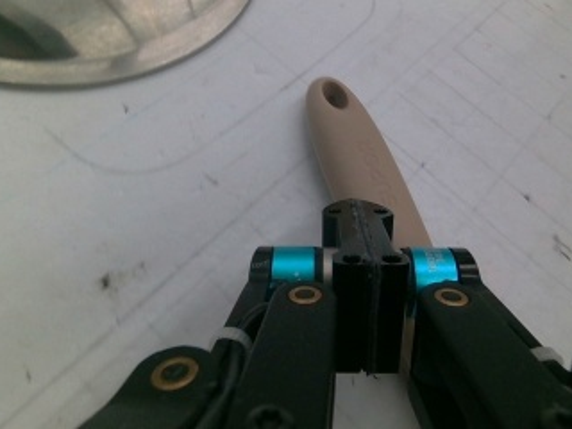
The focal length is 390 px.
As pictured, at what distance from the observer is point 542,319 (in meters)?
0.116

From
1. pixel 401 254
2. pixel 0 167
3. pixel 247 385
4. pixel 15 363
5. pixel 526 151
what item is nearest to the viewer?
pixel 247 385

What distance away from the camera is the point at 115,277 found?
4.37 inches

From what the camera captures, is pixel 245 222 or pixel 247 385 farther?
pixel 245 222

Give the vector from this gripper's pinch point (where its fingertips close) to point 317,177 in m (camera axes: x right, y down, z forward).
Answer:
(-0.008, -0.020, 0.017)

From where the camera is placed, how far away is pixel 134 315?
0.107 metres

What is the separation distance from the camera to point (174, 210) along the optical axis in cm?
12.0

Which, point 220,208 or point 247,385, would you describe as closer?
point 247,385

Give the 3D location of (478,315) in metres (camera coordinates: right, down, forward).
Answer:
(0.031, 0.016, 0.060)

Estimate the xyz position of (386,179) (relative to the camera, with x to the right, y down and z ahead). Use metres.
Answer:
(0.027, -0.009, 0.101)

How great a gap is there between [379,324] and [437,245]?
60 mm

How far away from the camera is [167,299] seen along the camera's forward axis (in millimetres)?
110

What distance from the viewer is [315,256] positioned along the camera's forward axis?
0.077 meters

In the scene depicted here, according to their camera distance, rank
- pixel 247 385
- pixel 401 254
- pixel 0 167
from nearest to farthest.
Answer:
pixel 247 385 → pixel 401 254 → pixel 0 167

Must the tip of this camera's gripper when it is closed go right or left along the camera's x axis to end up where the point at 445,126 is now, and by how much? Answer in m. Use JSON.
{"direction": "right", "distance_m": 0.042}

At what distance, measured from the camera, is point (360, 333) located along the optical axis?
0.074 meters

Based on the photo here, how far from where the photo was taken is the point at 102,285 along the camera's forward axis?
11.0cm

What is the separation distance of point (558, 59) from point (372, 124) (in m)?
0.117

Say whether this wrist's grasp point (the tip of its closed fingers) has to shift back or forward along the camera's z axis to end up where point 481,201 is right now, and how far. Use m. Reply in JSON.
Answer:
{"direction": "forward", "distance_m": 0.019}

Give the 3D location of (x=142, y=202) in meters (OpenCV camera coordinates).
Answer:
(-0.043, -0.004, 0.120)

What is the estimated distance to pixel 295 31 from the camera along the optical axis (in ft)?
0.508

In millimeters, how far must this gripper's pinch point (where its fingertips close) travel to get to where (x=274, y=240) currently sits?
23

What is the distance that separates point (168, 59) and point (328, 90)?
58 millimetres

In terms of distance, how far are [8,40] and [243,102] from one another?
0.255ft

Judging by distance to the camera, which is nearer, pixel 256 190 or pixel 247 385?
pixel 247 385

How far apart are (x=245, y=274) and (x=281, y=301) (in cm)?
4.9

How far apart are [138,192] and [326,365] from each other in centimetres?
9.0
